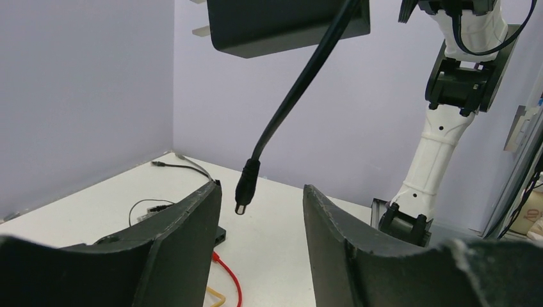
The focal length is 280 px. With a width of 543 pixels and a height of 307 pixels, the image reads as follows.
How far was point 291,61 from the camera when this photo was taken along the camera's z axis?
79.8 cm

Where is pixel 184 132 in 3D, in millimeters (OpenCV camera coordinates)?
(-313, -91, 1009)

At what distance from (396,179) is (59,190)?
893 millimetres

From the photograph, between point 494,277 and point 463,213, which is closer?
point 494,277

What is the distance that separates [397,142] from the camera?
2.502 ft

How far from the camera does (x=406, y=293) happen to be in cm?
4.1

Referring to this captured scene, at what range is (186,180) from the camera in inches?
32.09

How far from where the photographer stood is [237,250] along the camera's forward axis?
56.4 centimetres

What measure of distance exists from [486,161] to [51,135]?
106.3 cm

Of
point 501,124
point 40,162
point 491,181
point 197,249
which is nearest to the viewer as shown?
point 197,249

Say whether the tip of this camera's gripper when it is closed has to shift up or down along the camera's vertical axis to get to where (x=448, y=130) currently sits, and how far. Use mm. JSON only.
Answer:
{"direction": "up", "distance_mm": 60}

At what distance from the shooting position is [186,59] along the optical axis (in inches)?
36.11

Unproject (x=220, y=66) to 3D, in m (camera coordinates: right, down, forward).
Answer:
(-0.157, -0.287, 0.881)

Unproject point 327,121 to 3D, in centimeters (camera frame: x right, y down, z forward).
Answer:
(16.8, -10.5, 81.1)

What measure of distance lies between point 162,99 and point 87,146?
29.6 cm

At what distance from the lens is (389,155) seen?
78.1 cm

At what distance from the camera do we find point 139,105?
0.84 metres

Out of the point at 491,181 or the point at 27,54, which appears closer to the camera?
the point at 27,54

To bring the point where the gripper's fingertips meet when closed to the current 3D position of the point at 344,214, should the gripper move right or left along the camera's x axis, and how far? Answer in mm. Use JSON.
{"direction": "right", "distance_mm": 32}

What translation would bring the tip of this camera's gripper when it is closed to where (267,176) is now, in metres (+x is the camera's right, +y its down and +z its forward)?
(-0.004, 0.047, 0.780)

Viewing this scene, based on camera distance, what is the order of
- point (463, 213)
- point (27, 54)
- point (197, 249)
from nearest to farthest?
1. point (197, 249)
2. point (27, 54)
3. point (463, 213)

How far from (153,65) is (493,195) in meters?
1.03

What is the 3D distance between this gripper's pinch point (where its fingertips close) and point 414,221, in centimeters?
42.0

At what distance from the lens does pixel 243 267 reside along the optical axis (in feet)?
1.72

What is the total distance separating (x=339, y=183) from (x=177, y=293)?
0.81 metres

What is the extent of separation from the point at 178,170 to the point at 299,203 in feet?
1.29

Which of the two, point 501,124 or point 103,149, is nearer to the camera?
point 501,124
